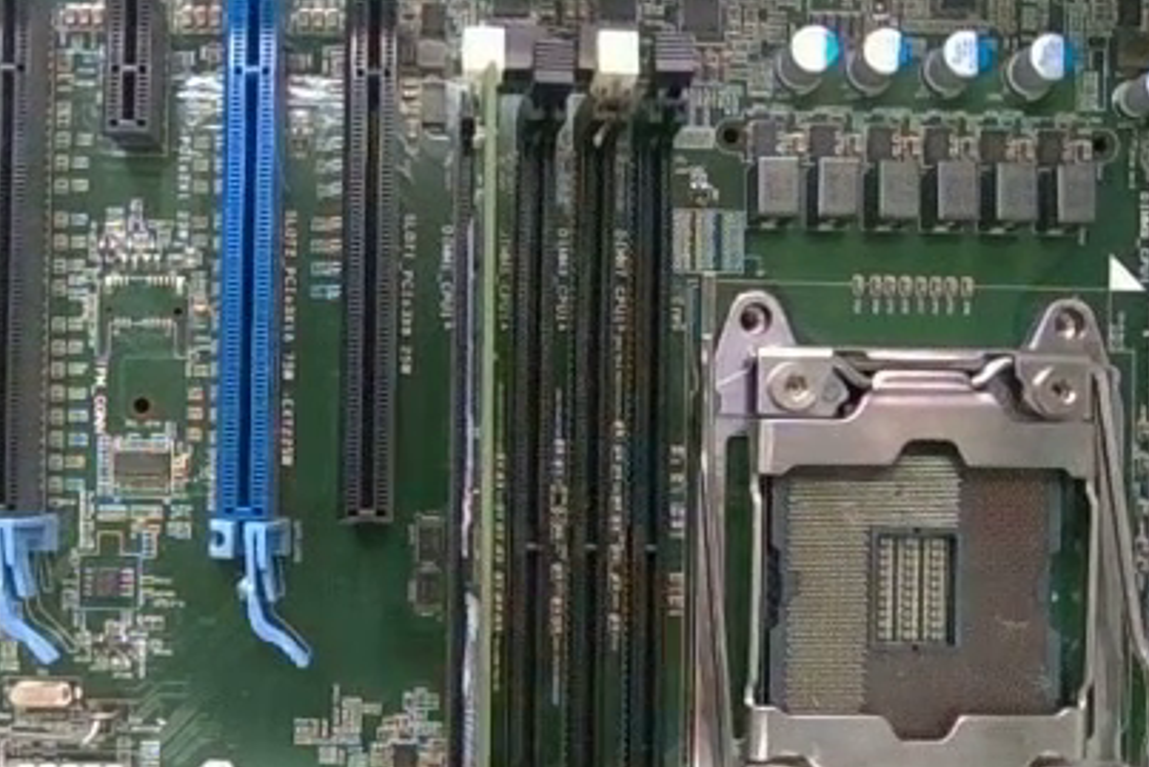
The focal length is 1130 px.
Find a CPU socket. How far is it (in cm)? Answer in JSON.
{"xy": [919, 665], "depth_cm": 19.5}
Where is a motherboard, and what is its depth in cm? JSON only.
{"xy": [329, 352], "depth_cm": 19.7}
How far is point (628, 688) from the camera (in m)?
0.196
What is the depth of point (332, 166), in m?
0.197
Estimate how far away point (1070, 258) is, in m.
0.198
